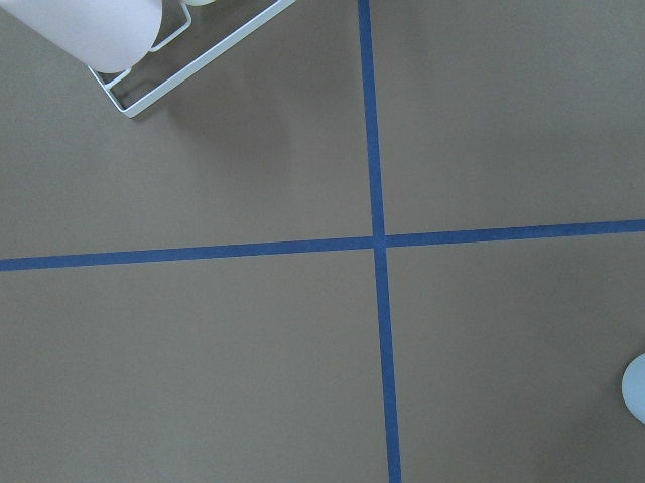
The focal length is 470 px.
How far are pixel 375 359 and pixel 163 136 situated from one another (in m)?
0.258

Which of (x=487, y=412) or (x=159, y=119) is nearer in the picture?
(x=487, y=412)

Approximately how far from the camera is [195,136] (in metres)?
0.398

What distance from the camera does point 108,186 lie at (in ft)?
1.311

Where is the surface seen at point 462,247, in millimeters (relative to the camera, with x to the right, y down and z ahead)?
(113, 2, 382)

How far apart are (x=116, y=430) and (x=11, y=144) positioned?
26.2cm

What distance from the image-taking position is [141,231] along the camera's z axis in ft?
1.298

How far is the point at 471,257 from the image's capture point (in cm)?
38.1

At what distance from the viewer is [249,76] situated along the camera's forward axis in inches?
15.71

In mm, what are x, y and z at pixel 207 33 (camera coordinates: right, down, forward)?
(-99, -180, 401)

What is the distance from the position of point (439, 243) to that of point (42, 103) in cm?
36.2

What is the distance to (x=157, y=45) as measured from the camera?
0.399 metres

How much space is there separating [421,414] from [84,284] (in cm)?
29.9

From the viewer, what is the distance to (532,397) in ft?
1.221

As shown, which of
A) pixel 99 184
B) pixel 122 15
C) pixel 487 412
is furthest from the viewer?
pixel 99 184

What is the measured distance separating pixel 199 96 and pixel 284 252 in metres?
0.153

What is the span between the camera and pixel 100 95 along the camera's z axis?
1.328 ft

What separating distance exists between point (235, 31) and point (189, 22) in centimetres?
4.1

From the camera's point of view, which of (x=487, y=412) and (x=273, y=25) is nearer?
(x=487, y=412)

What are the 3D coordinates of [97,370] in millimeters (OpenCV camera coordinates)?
(-188, 106, 391)

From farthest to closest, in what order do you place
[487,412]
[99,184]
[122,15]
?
[99,184] → [487,412] → [122,15]

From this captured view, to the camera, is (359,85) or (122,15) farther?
(359,85)

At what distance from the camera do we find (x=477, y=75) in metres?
0.389
